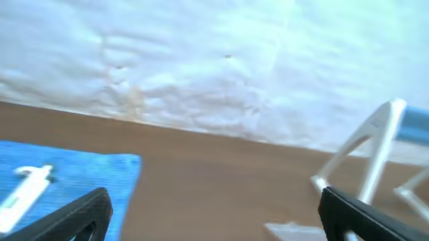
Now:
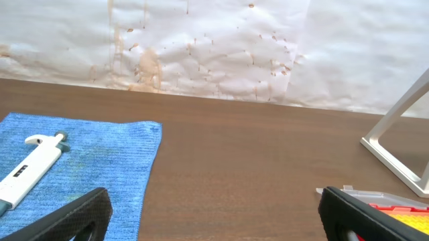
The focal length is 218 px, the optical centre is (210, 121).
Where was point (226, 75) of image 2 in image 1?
[202, 112]
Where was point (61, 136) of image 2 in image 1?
[49, 167]
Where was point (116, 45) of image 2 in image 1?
[105, 79]
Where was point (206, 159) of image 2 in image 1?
[176, 193]
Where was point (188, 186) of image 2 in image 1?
[158, 218]
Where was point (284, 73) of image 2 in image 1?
[253, 113]
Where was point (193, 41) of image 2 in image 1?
[174, 81]
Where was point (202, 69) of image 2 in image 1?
[181, 105]
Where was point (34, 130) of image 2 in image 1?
[22, 158]
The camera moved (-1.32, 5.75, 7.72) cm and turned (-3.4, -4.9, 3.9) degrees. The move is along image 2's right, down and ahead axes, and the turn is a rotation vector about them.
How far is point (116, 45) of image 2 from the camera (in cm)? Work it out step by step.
Match in image 1: (105, 79)
Lens distortion: small
With the camera's turn undone = (105, 79) rotated by (3.4, 4.9, -3.9) degrees = (123, 74)
Shift in y = 74 - 45 = 29 px
Pixels from centre = 74 - 121 = -47 px
Depth = (focal length * move down - pixels from centre * move ahead) / shift = (218 * 5.75 - (-47) * 7.72) / 29 = (1253.5 - (-362.84)) / 29 = 1616.34 / 29 = 55.7 cm
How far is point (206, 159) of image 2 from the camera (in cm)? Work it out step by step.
Match in image 1: (176, 193)
Lens distortion: small
With the camera's turn undone = (176, 193) rotated by (3.4, 4.9, -3.9) degrees = (200, 180)
Shift in y = 180 - 159 = 21 px
Pixels from centre = 180 - 121 = 59 px
Depth = (focal length * move down - pixels from centre * move ahead) / shift = (218 * 5.75 - 59 * 7.72) / 21 = (1253.5 - 455.48) / 21 = 798.02 / 21 = 38.0 cm
